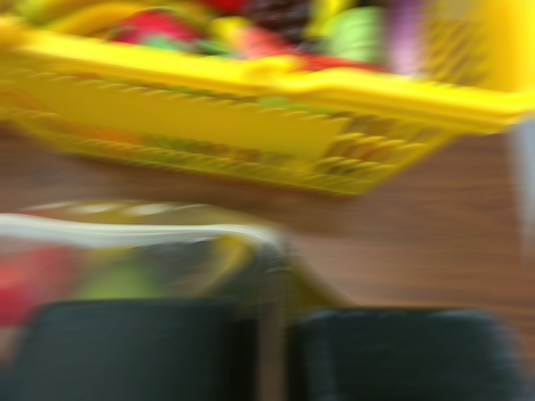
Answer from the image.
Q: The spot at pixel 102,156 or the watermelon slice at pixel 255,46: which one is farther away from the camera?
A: the spot at pixel 102,156
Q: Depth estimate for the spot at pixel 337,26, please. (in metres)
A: 0.341 m
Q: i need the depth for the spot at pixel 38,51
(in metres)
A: 0.176 m
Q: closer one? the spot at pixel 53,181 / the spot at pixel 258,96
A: the spot at pixel 258,96
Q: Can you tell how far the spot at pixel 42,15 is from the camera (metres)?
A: 0.325 m
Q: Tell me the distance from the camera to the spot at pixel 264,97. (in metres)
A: 0.210 m
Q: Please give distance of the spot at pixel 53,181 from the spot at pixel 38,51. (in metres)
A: 0.266 m
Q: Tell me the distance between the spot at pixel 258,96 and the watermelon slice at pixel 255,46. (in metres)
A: 0.144 m
